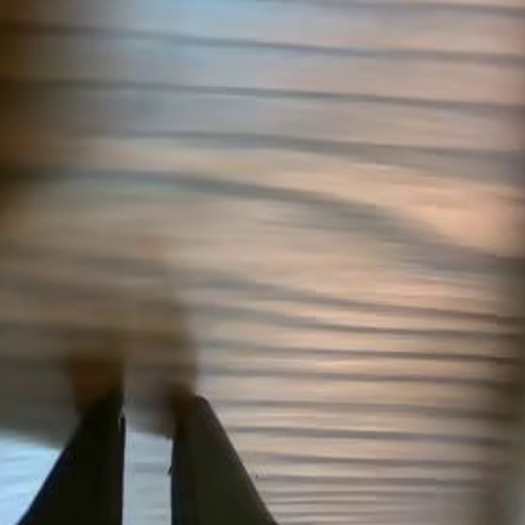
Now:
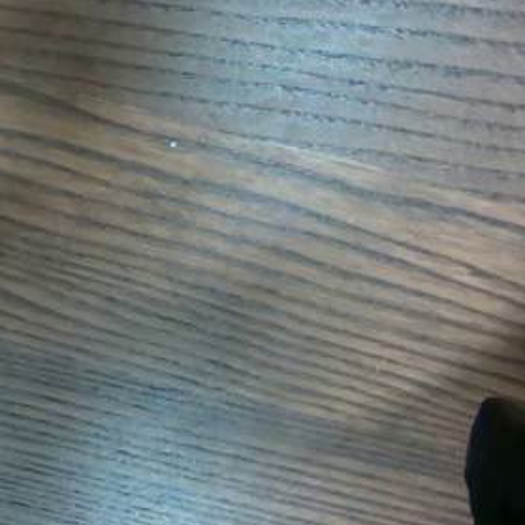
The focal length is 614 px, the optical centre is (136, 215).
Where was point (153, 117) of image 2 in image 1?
out of view
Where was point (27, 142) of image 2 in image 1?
out of view
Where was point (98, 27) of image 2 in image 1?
out of view
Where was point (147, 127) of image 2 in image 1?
out of view
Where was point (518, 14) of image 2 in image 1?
out of view
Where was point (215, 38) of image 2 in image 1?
out of view
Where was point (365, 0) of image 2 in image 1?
out of view
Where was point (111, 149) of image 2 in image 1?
out of view
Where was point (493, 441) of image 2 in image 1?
on the gripper
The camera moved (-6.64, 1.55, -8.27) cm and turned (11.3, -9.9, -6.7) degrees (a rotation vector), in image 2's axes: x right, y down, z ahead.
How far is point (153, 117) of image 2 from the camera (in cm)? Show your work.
Match in image 1: out of view, so can't triangulate
Depth by eye: about 16.1 cm
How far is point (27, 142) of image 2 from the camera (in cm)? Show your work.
Match in image 1: out of view, so can't triangulate
Depth by eye: about 16.2 cm
